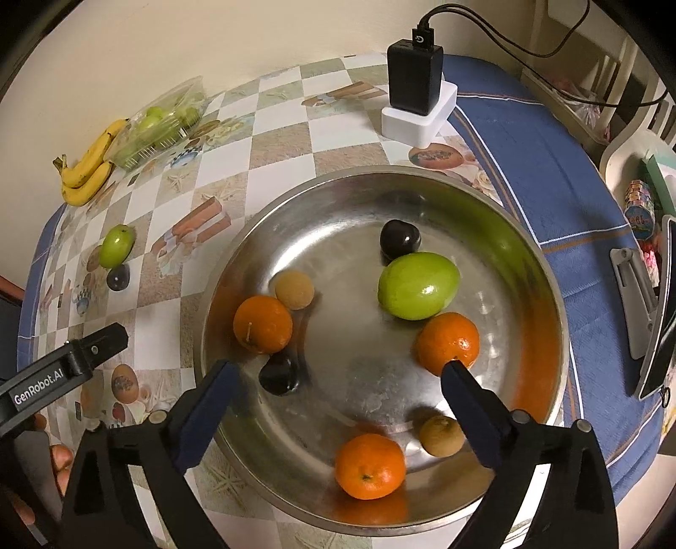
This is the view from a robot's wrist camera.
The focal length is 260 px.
From the lens, pixel (321,279) is about 0.18 m away.
The camera depth at pixel (331,271) is 0.18 m.
The photo places pixel (399,243) at a depth of 0.16 m.
Of pixel (367,111) and pixel (177,96), the one sitting further away is pixel (177,96).
